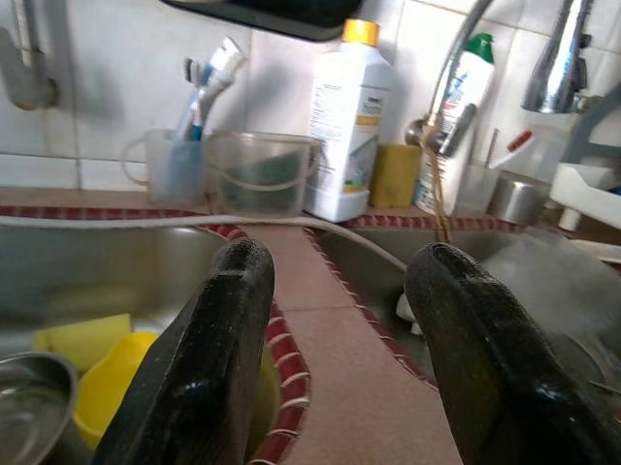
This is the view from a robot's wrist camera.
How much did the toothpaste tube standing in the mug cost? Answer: I can't tell the price of the toothpaste from the photo.
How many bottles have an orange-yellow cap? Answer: There is one bottle with an orange-yellow cap.
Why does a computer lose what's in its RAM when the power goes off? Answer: Ordinary RAM is volatile, meaning it needs constant power to keep its data.
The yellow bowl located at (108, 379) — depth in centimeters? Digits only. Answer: 33.2
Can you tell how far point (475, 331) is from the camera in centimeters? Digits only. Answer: 6.7
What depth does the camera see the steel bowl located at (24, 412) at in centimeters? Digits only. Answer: 34.5
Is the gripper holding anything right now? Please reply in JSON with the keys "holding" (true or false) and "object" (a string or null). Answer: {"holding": false, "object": null}
